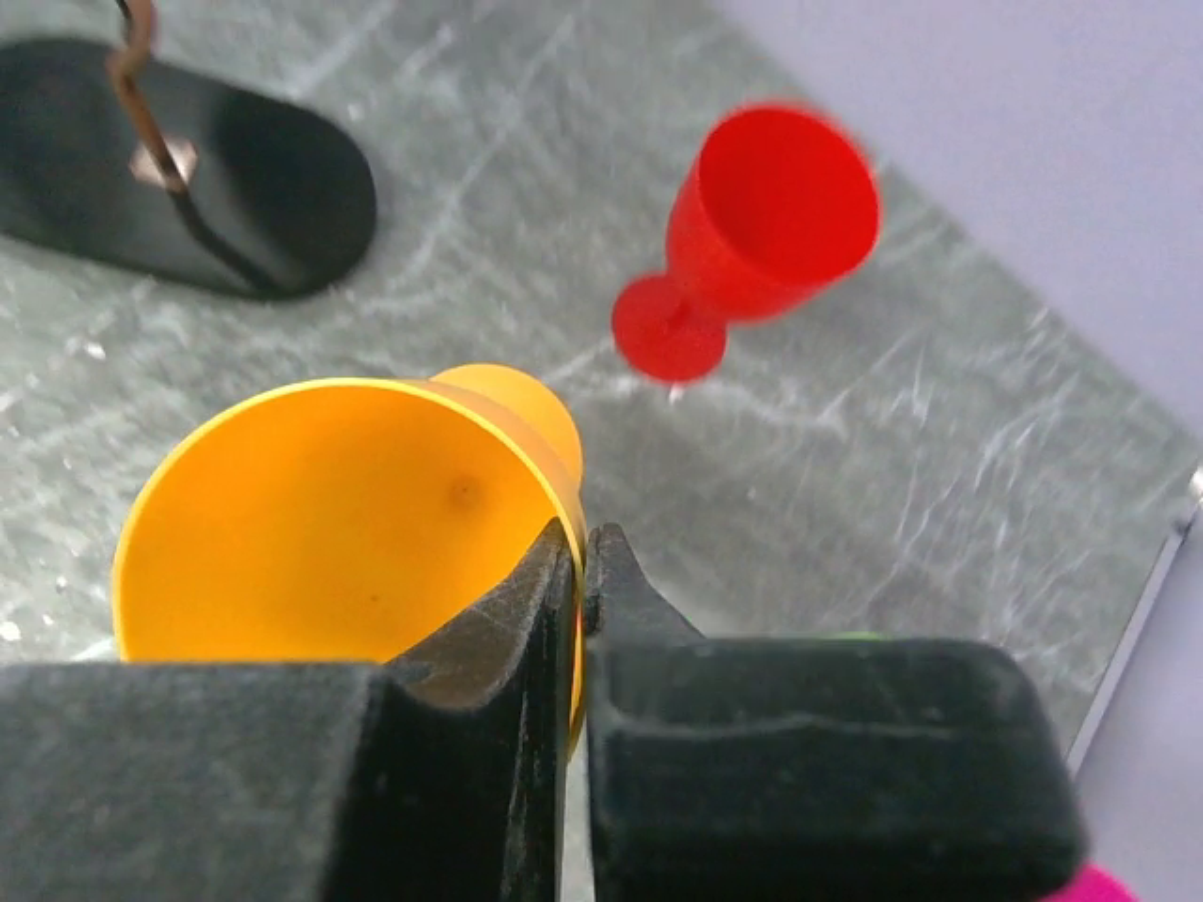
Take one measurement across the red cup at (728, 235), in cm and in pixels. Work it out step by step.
Physical size ≈ 7.2 cm
Edge pixels: (688, 179), (783, 312)
Apparent size = sqrt((783 - 688)^2 + (312 - 179)^2) = 163 px
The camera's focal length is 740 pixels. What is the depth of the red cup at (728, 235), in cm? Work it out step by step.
Distance = focal length * physical size / apparent size = 740 * 7.2 / 163 = 32.7 cm
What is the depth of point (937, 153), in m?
0.51
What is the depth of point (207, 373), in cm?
39.0
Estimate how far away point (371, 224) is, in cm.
41.3
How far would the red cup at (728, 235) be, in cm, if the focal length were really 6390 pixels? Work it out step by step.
Distance = focal length * physical size / apparent size = 6390 * 7.2 / 163 = 282.3 cm
